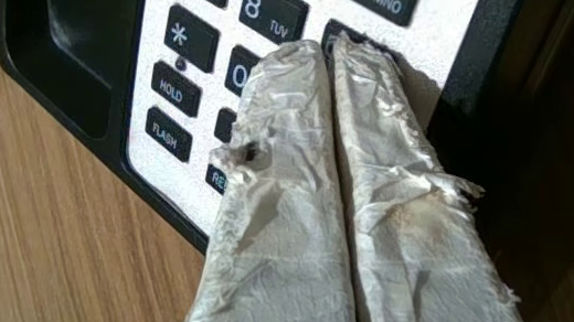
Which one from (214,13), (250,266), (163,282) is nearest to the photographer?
(250,266)

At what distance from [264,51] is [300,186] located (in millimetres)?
56

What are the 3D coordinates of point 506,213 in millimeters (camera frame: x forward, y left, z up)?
(157, -47, -11)

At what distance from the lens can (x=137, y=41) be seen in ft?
0.548

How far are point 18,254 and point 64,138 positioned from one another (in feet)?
0.208

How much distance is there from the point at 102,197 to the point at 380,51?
0.152 metres

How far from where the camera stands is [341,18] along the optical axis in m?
0.124

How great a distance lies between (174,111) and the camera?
165 mm

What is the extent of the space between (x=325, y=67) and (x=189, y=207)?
7.0 cm

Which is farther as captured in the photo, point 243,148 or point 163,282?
point 163,282

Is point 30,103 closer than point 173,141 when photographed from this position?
No

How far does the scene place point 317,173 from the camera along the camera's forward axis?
0.090 meters

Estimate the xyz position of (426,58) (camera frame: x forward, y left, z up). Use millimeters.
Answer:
(115, -22, 16)

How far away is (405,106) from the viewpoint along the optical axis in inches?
4.06

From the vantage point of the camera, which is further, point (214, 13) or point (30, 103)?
point (30, 103)

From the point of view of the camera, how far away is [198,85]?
0.511ft

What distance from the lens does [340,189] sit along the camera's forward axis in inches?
3.67

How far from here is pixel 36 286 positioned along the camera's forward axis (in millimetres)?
282

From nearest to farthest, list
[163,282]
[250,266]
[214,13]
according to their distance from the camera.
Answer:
[250,266] < [214,13] < [163,282]

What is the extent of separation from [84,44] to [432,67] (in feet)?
0.408

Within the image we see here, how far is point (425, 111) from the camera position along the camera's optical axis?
118mm

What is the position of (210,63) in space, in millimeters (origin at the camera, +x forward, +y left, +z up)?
(150, 17, 21)

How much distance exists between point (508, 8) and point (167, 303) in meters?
0.163
